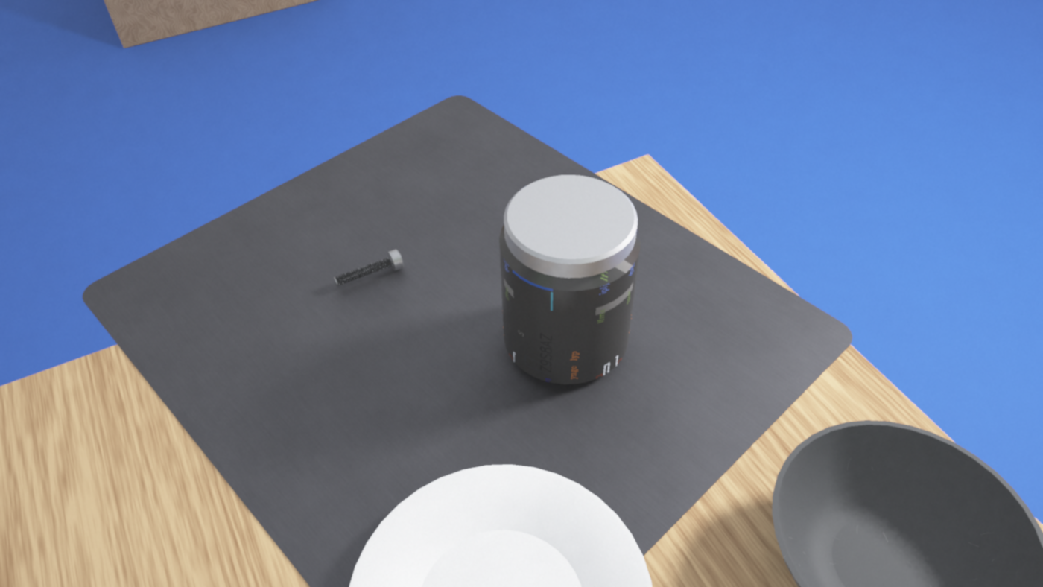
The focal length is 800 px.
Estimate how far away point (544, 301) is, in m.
0.468
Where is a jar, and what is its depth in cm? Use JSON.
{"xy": [568, 277], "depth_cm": 45.4}
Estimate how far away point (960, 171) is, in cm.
163.4
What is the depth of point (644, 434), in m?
0.502
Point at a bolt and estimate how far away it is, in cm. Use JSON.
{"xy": [373, 267], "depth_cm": 59.3}
